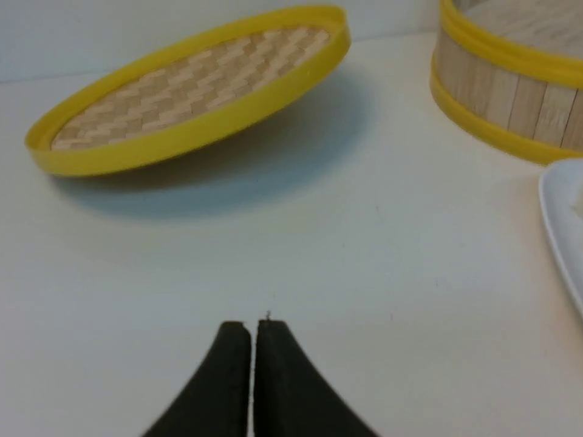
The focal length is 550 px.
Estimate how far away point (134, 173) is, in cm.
41.3
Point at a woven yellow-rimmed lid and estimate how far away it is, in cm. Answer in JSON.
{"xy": [199, 90], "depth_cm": 43.1}
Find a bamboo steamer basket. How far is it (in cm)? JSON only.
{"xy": [534, 96], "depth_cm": 35.2}
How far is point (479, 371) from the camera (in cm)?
26.4
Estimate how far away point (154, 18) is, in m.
0.530
